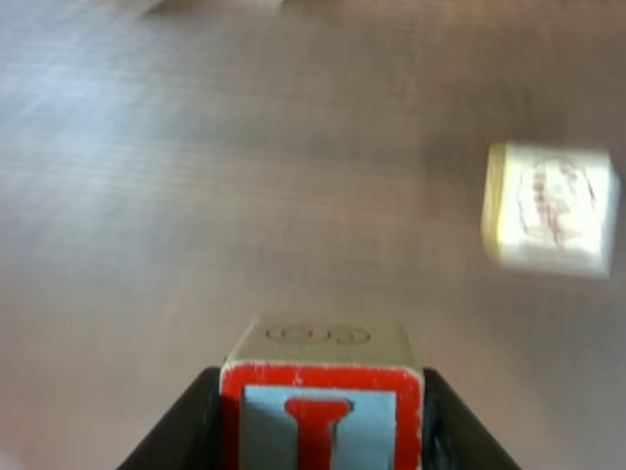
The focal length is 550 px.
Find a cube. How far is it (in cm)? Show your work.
Pixel: (322, 380)
Endpoints: (221, 408), (420, 408)
Apparent span = 420 - 221 = 199 px
Actual span ≈ 2.9 cm
Depth = focal length · actual span / apparent span = 550 · 2.9 / 199 = 8.0 cm
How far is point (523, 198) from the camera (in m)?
0.158
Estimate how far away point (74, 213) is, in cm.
20.8
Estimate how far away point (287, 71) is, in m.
0.195
